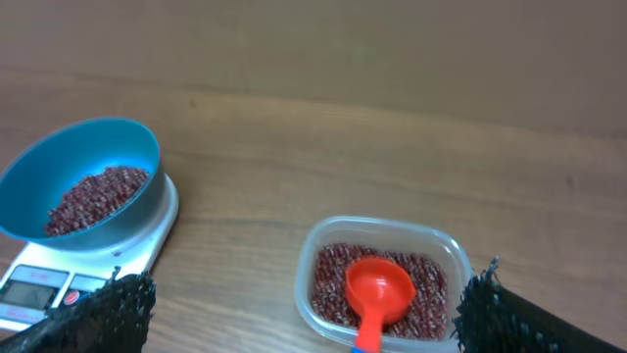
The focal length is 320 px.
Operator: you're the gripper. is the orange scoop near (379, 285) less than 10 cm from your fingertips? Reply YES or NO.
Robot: NO
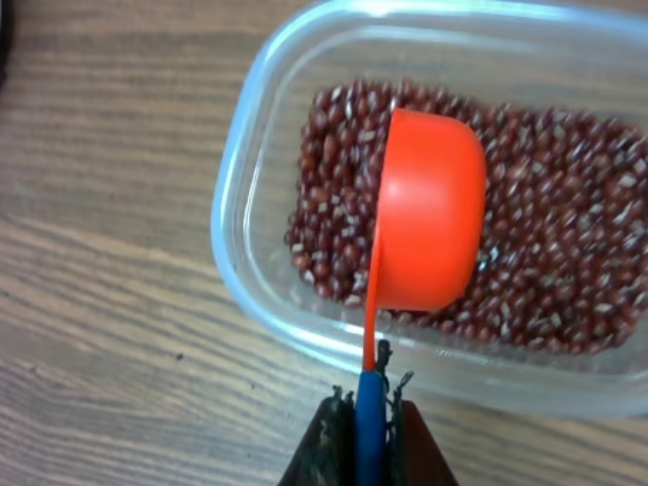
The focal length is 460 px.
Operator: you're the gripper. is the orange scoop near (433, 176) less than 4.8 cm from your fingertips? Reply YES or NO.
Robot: NO
